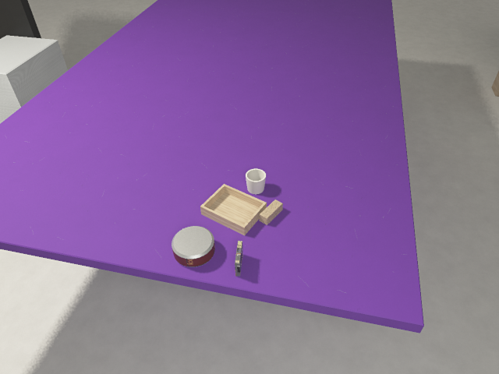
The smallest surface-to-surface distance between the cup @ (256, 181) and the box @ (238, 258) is 0.177 m.
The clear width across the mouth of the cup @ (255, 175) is 0.041 m.
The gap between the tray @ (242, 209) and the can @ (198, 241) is 0.048 m.
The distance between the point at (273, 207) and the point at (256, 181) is 0.079 m.
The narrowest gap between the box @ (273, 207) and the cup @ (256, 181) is 0.052 m.
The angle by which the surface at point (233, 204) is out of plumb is 90°.
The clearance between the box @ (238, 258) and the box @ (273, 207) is 0.094 m.
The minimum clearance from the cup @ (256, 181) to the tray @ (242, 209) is 0.027 m.
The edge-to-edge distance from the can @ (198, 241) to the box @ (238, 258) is 0.048 m.
